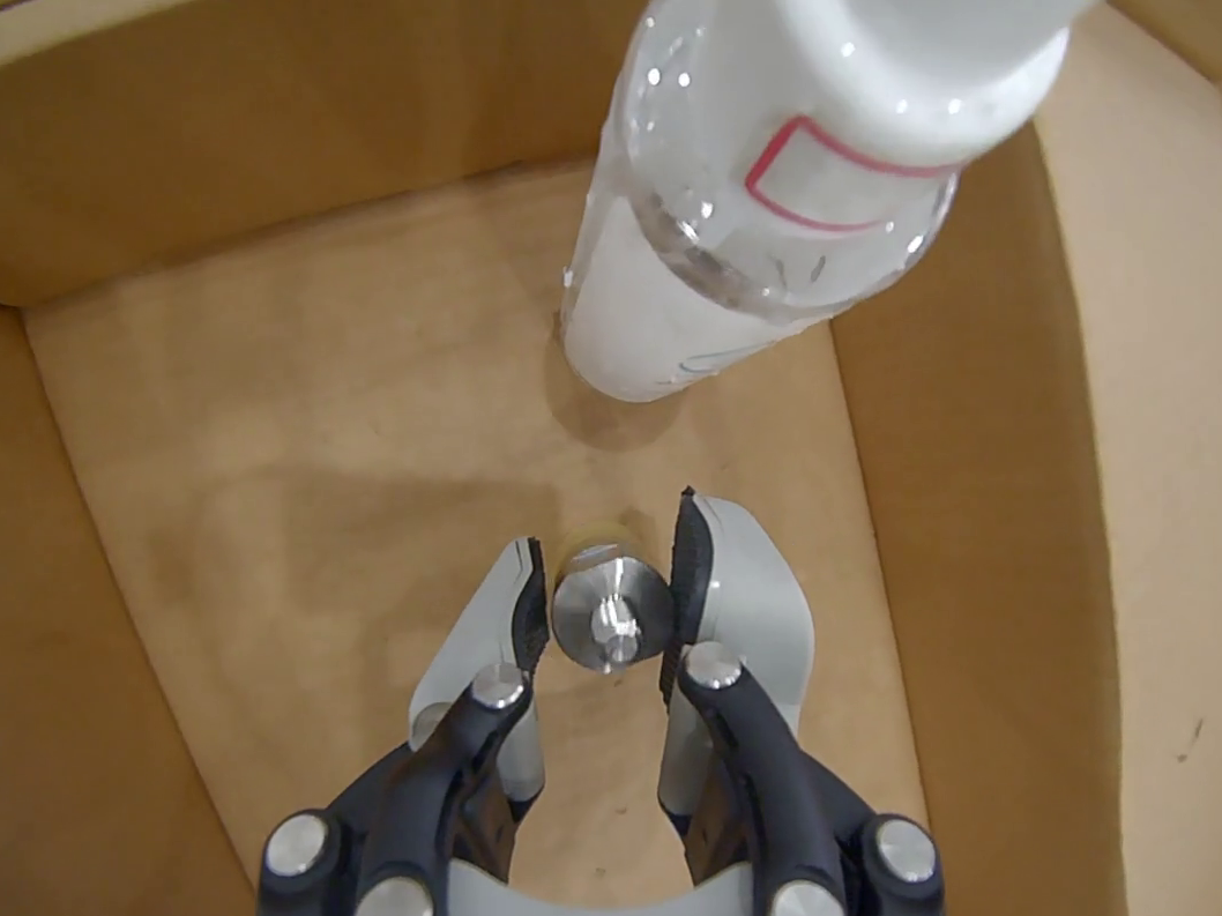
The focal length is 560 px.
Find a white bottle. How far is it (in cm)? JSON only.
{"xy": [800, 112], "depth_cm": 4.0}
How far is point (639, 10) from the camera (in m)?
0.098
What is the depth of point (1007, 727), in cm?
13.9
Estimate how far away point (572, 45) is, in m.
0.102
